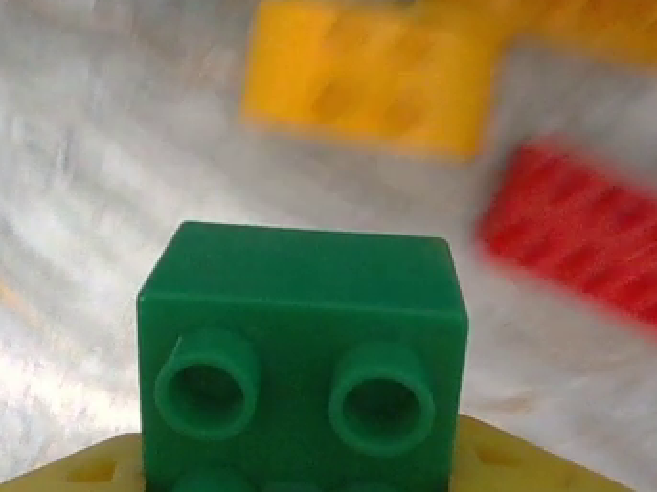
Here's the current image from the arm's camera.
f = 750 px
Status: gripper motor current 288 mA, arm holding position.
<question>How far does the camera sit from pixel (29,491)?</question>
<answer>7.5cm</answer>
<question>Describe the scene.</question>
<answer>A green toy brick with round hollow studs is in sharp focus close to the camera, between yellow gripper fingers. Behind it, blurry orange-yellow bricks and a red brick lie on a shiny grey surface.</answer>
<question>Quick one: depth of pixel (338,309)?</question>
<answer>6.9cm</answer>
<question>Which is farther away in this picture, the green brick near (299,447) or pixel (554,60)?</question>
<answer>pixel (554,60)</answer>
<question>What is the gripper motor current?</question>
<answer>The gripper motor current is 288 mA.</answer>
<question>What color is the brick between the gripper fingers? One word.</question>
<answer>Green</answer>
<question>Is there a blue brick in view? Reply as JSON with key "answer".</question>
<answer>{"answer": "no"}</answer>
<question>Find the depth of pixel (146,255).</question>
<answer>20.1cm</answer>
